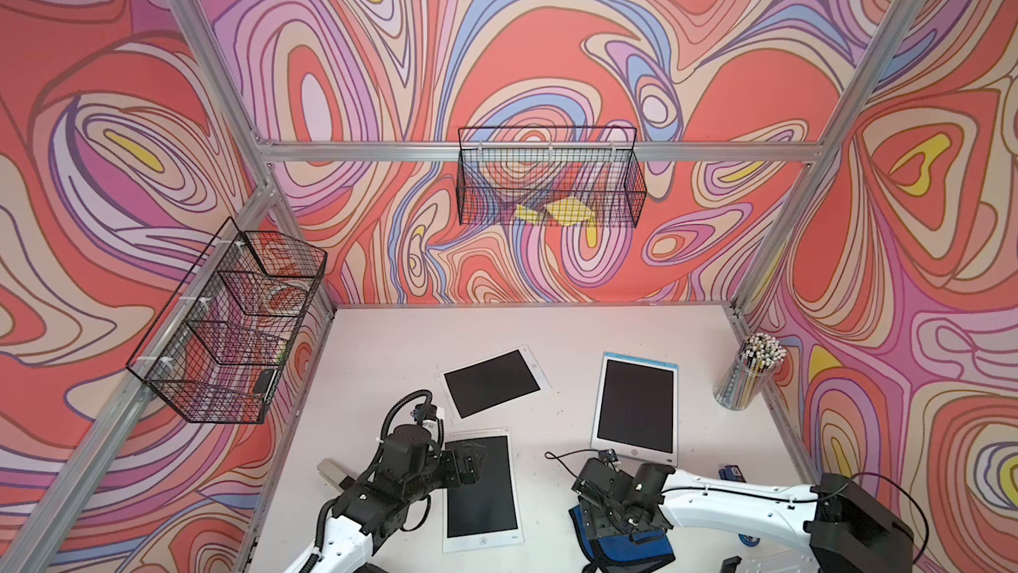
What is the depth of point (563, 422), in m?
1.001
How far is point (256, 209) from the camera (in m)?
0.886
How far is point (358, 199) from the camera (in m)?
1.016
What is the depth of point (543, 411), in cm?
101.9
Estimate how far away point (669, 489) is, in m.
0.568
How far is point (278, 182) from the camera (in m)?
0.970
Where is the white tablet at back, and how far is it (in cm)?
(500, 380), 107.3 cm
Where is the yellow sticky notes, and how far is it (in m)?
(567, 211), 0.930 m
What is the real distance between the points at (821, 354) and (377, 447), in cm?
93.0
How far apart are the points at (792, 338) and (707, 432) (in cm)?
31.6
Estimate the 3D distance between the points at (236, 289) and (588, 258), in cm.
81.7
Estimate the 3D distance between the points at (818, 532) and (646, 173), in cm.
80.0
